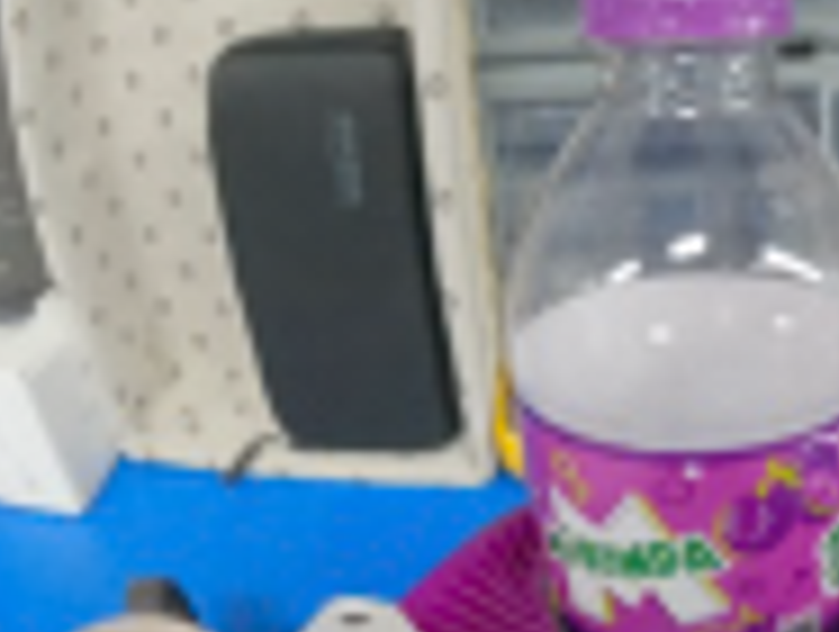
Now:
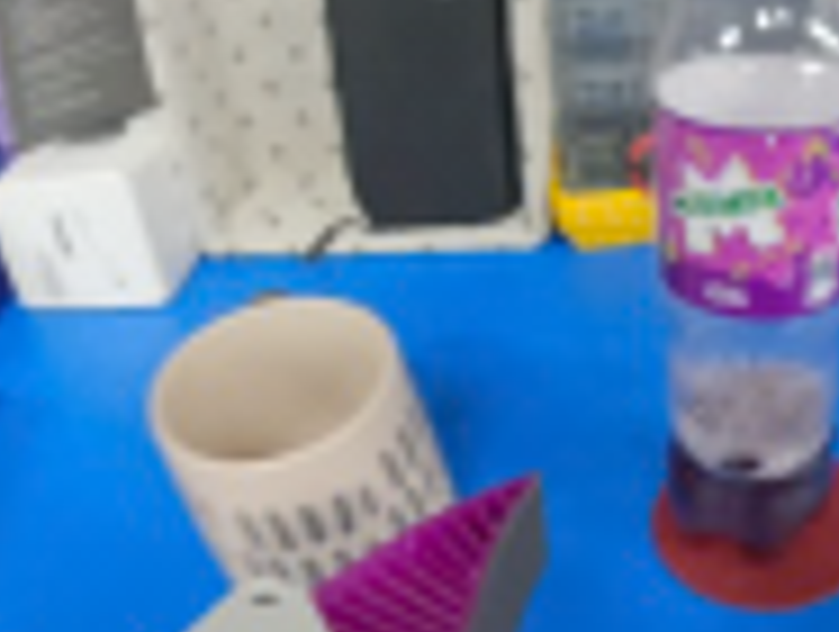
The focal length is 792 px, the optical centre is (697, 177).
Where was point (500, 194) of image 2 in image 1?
[437, 421]
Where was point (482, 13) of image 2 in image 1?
[398, 222]
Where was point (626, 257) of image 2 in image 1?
hidden
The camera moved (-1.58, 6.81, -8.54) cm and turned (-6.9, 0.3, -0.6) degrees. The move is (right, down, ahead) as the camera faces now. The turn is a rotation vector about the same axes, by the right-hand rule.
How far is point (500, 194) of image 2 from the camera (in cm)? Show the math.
Same point in image 1: (437, 421)
Lens distortion: too large to triangulate
Estimated depth: about 46.8 cm
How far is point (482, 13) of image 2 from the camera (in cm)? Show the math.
Same point in image 1: (398, 222)
Lens distortion: too large to triangulate
Estimated depth: about 41.5 cm
